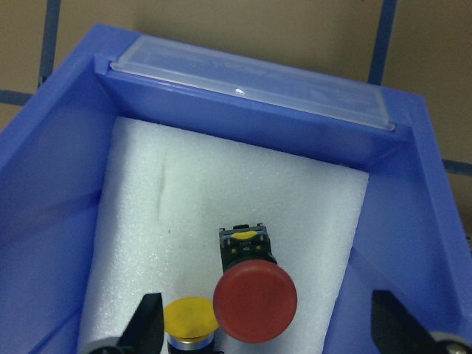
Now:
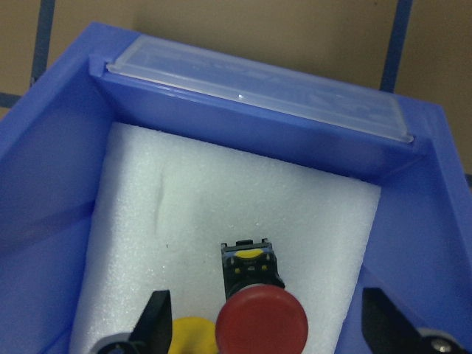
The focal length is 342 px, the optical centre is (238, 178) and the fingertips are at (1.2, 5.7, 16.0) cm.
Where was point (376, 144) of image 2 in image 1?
[362, 132]
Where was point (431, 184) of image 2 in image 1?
[411, 169]
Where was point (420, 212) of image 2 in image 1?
[403, 195]
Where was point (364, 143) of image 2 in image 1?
[351, 132]
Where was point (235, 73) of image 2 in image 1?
[232, 69]
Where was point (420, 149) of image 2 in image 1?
[401, 136]
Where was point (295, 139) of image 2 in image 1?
[288, 129]
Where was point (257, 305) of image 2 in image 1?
[250, 278]
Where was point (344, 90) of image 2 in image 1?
[334, 83]
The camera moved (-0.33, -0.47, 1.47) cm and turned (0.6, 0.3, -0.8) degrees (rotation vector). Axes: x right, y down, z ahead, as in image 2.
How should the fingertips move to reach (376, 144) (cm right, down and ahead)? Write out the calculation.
Same point in image 1: (362, 132)
Lens distortion: small
Without the rotation = (362, 132) rotated by (-0.6, -0.3, 0.8) degrees = (360, 137)
Shift in x = 360 - 376 = -16 px
Pixels from centre = 360 - 238 = 122 px
Depth = (focal length * move right - pixels from centre * move ahead) / shift = (342 * (-0.33) - 122 * 1.47) / (-16) = (-112.86 - 179.34) / (-16) = -292.2 / (-16) = 18.3 cm
Right of the camera = (x - centre x) * depth / focal length = (376 - 238) * 18.3 / 342 = 7.4 cm
Down from the camera = (y - centre y) * depth / focal length = (144 - 178) * 18.3 / 342 = -1.8 cm
From the fingertips = (right, down, depth) - fingertips = (7.4, -1.8, 18.3) - (1.2, 5.7, 16.0) = (6.2, -7.5, 2.3) cm
Would the fingertips close on that exact spot? no
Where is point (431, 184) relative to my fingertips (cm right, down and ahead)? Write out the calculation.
Same point in image 1: (411, 169)
Lens distortion: small
Without the rotation = (411, 169) rotated by (-0.6, -0.3, 0.8) degrees = (409, 175)
Shift in x = 409 - 431 = -22 px
Pixels from centre = 409 - 238 = 171 px
Depth = (focal length * move right - pixels from centre * move ahead) / shift = (342 * (-0.33) - 171 * 1.47) / (-22) = (-112.86 - 251.37) / (-22) = -364.23 / (-22) = 16.6 cm
Right of the camera = (x - centre x) * depth / focal length = (431 - 238) * 16.6 / 342 = 9.4 cm
Down from the camera = (y - centre y) * depth / focal length = (184 - 178) * 16.6 / 342 = 0.3 cm
From the fingertips = (right, down, depth) - fingertips = (9.4, 0.3, 16.6) - (1.2, 5.7, 16.0) = (8.2, -5.4, 0.6) cm
Would the fingertips close on that exact spot? no
